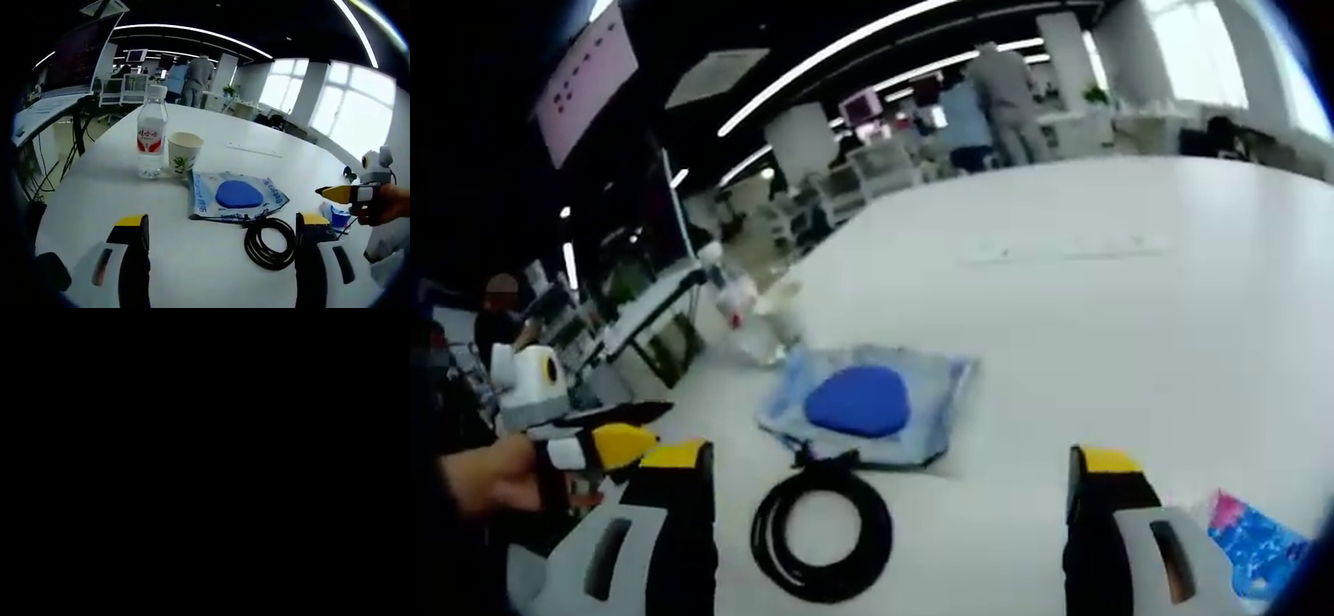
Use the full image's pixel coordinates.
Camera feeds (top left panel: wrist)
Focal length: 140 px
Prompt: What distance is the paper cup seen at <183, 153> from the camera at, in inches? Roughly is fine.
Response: around 10 inches

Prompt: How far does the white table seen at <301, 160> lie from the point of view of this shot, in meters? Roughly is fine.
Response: around 0.65 meters

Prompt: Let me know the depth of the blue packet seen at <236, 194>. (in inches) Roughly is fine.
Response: around 11 inches

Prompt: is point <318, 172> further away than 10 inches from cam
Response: yes

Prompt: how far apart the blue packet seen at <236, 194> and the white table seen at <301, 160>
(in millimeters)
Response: around 572 millimeters

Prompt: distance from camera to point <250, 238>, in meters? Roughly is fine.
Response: around 0.19 meters

